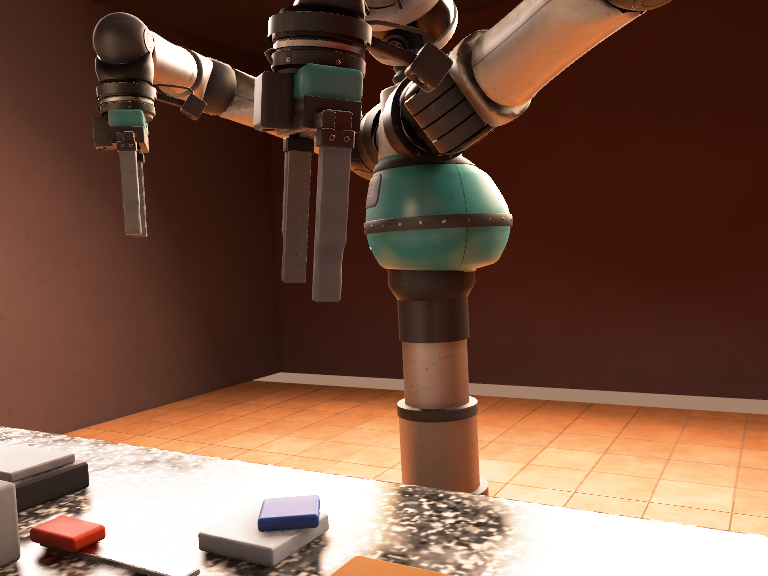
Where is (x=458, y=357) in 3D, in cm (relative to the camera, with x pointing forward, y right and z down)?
(97.2, 10.6, 9.9)

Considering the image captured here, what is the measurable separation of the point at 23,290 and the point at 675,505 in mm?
4012

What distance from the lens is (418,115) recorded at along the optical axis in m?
0.80

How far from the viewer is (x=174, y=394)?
5562 millimetres

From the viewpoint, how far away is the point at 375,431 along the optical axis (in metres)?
4.36

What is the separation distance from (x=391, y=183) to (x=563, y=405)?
418.4cm

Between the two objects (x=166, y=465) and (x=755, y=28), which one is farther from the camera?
(x=755, y=28)

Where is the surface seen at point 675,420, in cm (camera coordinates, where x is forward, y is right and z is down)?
(426.3, 181.3, 82.4)

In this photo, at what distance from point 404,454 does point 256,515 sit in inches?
21.96

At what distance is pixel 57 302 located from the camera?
183.96 inches

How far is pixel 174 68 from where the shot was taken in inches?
37.35

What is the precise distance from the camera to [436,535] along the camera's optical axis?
43.7 centimetres

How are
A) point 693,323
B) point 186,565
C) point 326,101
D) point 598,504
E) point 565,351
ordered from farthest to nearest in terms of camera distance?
1. point 565,351
2. point 693,323
3. point 598,504
4. point 326,101
5. point 186,565

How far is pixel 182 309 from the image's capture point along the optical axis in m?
5.65

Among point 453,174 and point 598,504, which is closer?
point 453,174

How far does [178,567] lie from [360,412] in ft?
14.93

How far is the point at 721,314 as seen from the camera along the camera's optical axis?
15.630 feet

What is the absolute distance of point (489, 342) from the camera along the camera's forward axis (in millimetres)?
5634

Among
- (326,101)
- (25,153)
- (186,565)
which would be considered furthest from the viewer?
(25,153)

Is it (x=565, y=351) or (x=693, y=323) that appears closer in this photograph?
(x=693, y=323)

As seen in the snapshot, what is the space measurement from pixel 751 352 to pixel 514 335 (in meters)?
1.68

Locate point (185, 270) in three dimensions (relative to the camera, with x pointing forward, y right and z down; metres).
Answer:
(5.687, -1.647, -0.145)

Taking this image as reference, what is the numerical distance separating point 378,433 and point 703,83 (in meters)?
3.25
